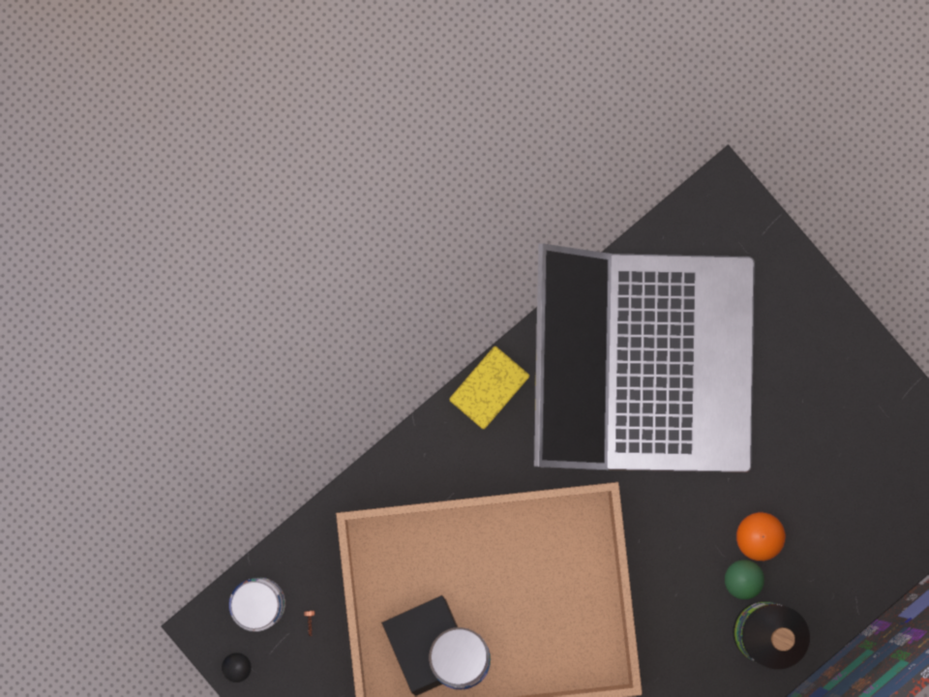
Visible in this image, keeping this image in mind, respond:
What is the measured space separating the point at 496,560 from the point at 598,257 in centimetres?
46.1

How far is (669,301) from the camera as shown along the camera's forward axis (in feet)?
16.22

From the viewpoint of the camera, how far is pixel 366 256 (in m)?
5.61

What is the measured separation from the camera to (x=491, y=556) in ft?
16.19

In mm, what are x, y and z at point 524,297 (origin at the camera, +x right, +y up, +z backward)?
(99, 83, -5611)

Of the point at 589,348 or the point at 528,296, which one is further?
the point at 528,296

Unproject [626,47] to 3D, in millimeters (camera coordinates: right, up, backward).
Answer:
(267, 495, -5631)

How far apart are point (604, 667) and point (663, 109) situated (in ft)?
3.64

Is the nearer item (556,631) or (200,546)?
(556,631)

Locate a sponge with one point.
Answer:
[489,387]

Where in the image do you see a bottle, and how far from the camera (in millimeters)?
[771, 634], 4641 millimeters

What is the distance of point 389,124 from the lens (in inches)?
221.45

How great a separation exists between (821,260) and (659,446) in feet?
1.18

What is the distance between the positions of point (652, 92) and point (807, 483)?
0.94 m

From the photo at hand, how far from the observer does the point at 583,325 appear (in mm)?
4875

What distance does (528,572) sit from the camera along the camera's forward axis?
4.93m

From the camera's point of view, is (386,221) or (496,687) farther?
(386,221)

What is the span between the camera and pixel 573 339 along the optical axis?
4.85 m

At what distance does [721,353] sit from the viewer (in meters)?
4.94
